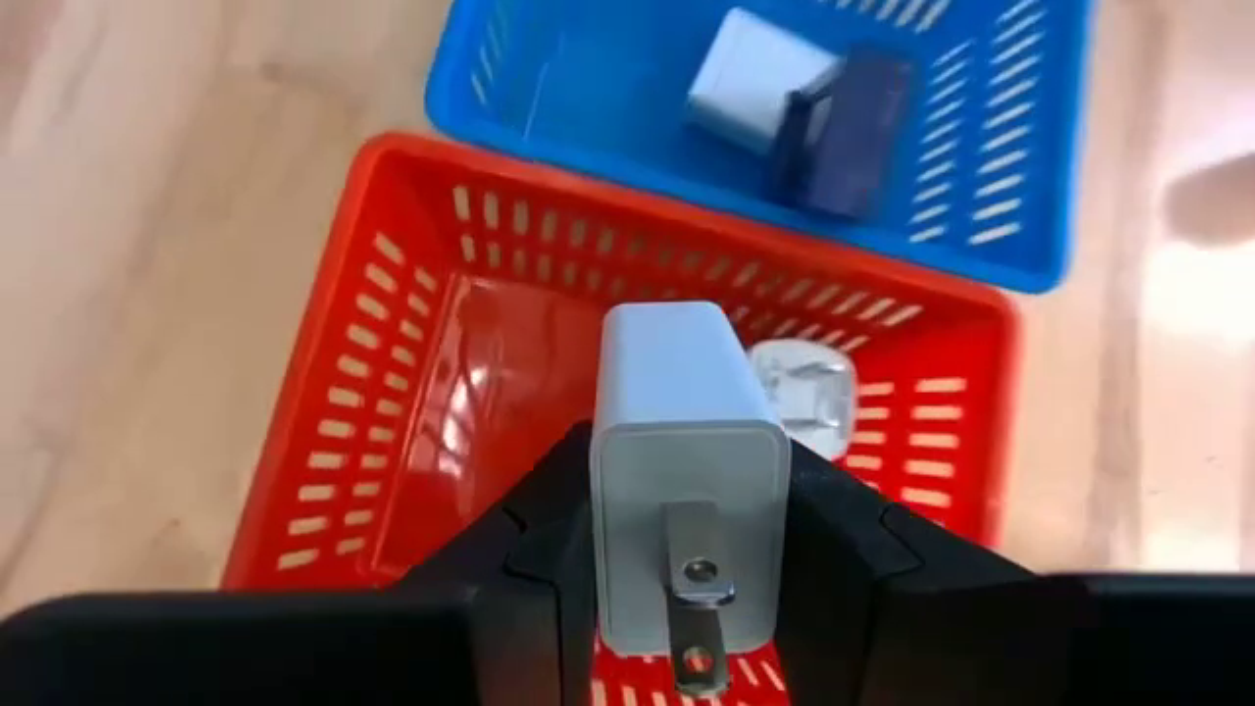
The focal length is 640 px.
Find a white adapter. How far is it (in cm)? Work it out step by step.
Pixel: (675, 471)
Opposite edges: (590, 490), (786, 504)
Apparent span = sqrt((786 - 590)^2 + (504 - 490)^2) = 196 px
Real span: about 2.5 cm
Distance = focal length * real span / apparent span = 640 * 2.5 / 196 = 8.2 cm
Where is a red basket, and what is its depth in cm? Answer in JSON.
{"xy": [373, 489], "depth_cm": 16.6}
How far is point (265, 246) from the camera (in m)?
0.18
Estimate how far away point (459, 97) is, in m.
0.14
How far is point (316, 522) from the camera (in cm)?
14.2
